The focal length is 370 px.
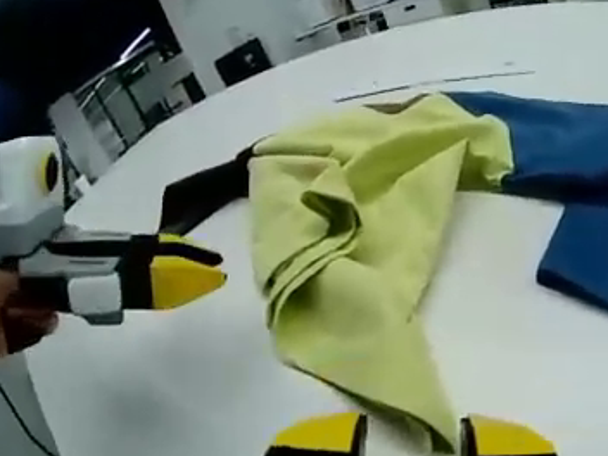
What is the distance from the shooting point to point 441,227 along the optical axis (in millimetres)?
200

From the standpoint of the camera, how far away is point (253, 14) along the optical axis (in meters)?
2.501

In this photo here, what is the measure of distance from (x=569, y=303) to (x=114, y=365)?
34.8 centimetres

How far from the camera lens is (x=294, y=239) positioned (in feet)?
0.828

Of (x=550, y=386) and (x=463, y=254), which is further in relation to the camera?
(x=463, y=254)

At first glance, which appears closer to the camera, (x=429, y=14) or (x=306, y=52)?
(x=429, y=14)

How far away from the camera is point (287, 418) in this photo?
16.6cm

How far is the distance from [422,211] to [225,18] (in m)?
2.971

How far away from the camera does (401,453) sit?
0.408 ft

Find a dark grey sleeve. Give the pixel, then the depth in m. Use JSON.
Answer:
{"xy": [189, 194], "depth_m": 0.422}

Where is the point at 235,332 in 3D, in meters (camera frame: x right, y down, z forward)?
(-0.048, 0.068, 0.236)

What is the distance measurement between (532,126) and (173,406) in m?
0.338

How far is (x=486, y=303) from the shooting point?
15.9 centimetres

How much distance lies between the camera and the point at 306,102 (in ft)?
2.013

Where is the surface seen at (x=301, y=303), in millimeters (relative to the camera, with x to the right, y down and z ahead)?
(-2, 43, 209)

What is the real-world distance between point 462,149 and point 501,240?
76 mm

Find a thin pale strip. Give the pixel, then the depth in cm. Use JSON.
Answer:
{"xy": [430, 82], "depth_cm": 44.2}

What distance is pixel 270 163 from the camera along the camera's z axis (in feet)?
1.090

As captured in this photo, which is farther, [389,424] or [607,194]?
[607,194]
